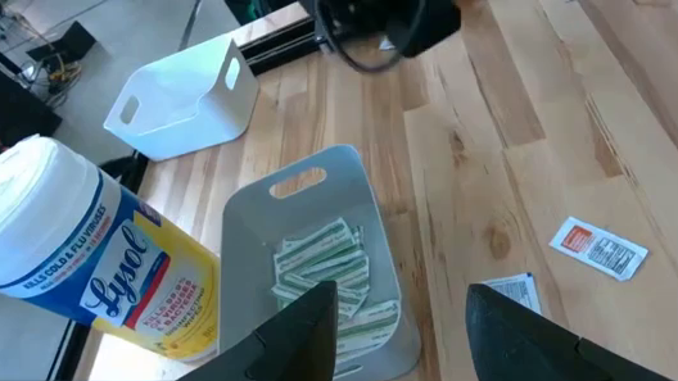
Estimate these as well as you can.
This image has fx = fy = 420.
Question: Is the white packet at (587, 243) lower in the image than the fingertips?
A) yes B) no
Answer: B

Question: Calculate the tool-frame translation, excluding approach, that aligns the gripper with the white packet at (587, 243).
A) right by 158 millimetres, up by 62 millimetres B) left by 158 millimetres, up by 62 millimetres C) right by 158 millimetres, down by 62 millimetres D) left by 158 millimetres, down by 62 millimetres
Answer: C

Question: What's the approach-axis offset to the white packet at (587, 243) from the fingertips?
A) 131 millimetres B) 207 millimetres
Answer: B

